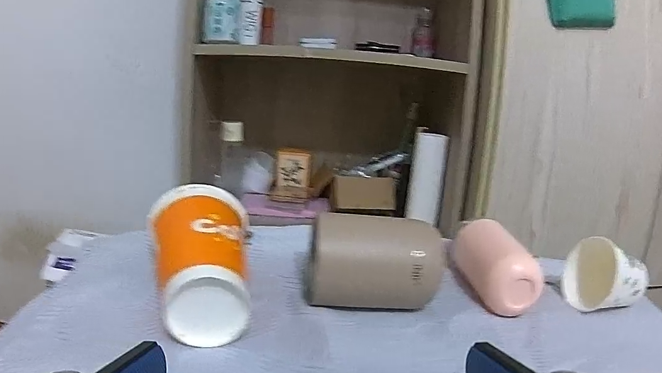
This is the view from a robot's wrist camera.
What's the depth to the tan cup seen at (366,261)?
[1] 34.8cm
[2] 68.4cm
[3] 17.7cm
[1]
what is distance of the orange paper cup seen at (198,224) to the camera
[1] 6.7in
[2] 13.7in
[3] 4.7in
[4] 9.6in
[2]
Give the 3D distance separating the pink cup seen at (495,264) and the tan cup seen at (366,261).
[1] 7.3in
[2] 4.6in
[2]
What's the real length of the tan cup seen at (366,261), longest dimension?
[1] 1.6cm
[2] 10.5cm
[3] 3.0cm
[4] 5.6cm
[2]
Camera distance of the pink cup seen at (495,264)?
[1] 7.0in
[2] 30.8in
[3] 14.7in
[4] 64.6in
[3]
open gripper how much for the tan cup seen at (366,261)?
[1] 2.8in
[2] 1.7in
[1]
